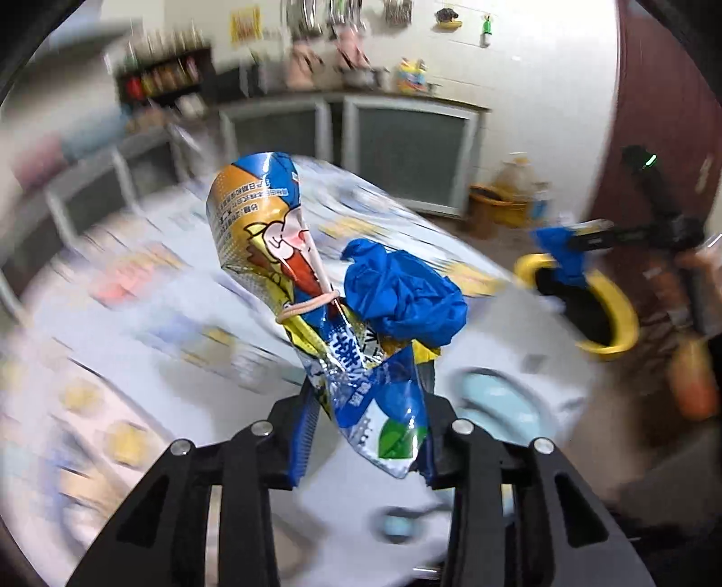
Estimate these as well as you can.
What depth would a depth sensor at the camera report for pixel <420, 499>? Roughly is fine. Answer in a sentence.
Pixel <420, 499> sits about 15 cm away.
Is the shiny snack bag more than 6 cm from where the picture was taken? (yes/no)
Yes
